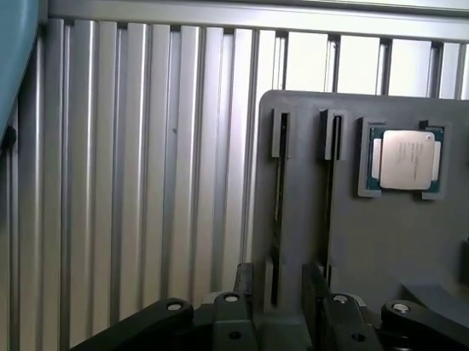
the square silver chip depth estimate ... 0.240 m.
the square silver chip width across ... 0.038 m.
